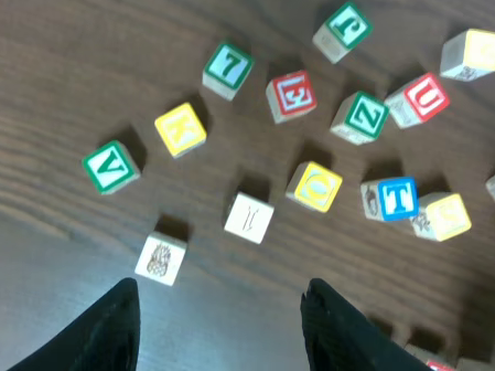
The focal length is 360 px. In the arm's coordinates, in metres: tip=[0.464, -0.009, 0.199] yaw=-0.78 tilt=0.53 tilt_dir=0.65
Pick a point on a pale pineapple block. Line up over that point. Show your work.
Pale pineapple block: at (163, 253)
Spot straight below the gripper: (196, 230)
Gap right in the image ≈ -0.025 m
Gap up in the image ≈ -0.015 m
Image right, in the arm's axes = (cos(yaw), sin(yaw)) = (cos(-0.78), sin(-0.78)) = (0.711, -0.703)
Image up, in the arm's axes = (-sin(yaw), cos(yaw)) = (0.703, 0.711)
Move = gap right * image right + gap up * image up = -0.025 * (0.711, -0.703) + (-0.015) * (0.703, 0.711) = (-0.028, 0.007) m
Target = tip + move = (0.464, -0.009) + (-0.028, 0.007) = (0.436, -0.002) m
Length of the move = sqrt((-0.028)^2 + 0.007^2) = 0.029 m
Already lined up (within 0.02 m)? 0.029 >= 0.02, so no
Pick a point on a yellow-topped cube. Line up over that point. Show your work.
Yellow-topped cube: at (180, 128)
Spot straight below the gripper: (196, 230)
Gap right in the image ≈ -0.014 m
Gap up in the image ≈ 0.079 m
Image right, in the arm's axes = (cos(yaw), sin(yaw)) = (cos(-0.78), sin(-0.78)) = (0.711, -0.703)
Image up, in the arm's axes = (-sin(yaw), cos(yaw)) = (0.703, 0.711)
Move = gap right * image right + gap up * image up = -0.014 * (0.711, -0.703) + 0.079 * (0.703, 0.711) = (0.046, 0.066) m
Target = tip + move = (0.464, -0.009) + (0.046, 0.066) = (0.510, 0.057) m
Length of the move = sqrt(0.046^2 + 0.066^2) = 0.080 m
Already lined up (within 0.02 m)? 0.080 >= 0.02, so no
